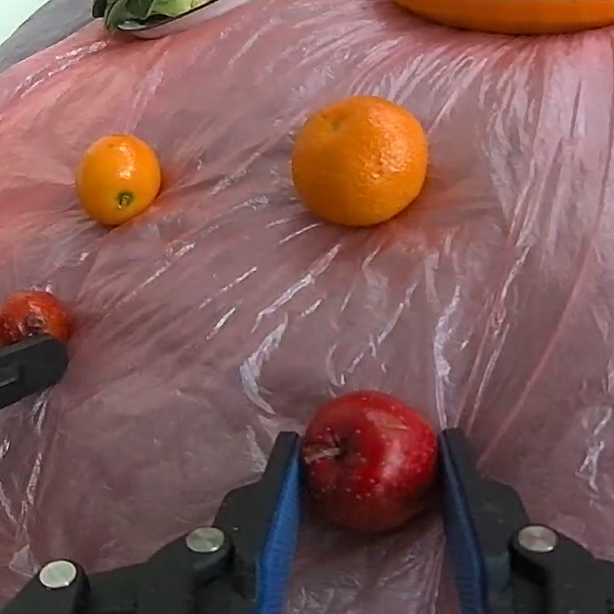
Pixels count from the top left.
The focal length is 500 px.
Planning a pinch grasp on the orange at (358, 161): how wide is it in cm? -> 4.3
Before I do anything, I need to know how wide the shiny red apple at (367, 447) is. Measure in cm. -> 2.8
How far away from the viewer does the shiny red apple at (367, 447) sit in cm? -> 10.1
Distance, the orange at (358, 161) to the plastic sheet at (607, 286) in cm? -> 7.9
